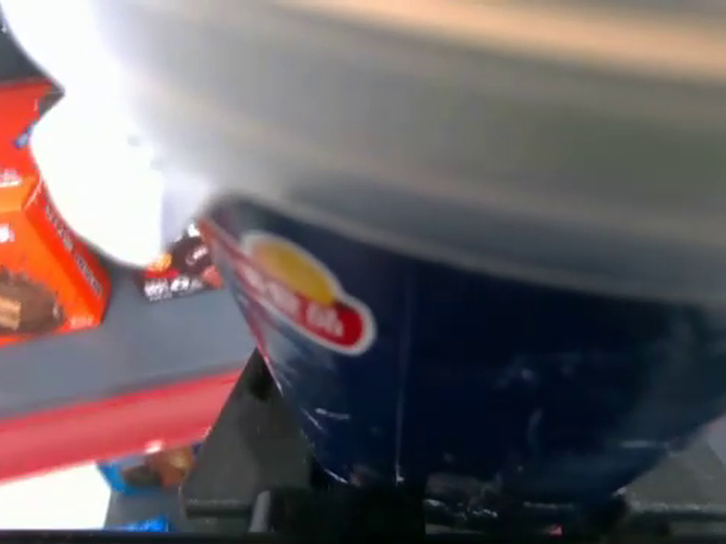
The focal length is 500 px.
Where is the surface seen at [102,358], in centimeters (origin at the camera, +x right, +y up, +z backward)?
(-15.8, -5.3, -30.9)

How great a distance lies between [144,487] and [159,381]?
1.337ft

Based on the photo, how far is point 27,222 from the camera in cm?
27.6

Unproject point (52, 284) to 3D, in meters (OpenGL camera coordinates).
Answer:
(-0.184, -0.008, -0.303)

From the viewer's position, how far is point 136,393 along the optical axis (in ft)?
0.959

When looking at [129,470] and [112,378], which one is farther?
[129,470]

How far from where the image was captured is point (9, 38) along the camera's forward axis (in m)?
0.409

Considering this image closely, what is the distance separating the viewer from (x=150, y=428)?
0.296m

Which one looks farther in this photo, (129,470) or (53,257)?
(129,470)

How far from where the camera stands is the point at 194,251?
0.325 m

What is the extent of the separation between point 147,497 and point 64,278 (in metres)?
0.419

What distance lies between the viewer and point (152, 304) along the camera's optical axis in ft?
1.115

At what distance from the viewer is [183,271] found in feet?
1.075

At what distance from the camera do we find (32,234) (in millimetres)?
281

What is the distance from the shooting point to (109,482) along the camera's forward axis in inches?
24.09

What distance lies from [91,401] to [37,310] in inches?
2.76

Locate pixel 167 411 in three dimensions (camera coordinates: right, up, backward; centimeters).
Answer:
(-11.4, -8.2, -29.4)

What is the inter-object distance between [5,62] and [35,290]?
0.762 ft

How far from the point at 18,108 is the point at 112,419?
0.271 meters

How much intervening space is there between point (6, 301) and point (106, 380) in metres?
0.077

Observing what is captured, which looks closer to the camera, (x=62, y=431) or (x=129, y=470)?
(x=62, y=431)
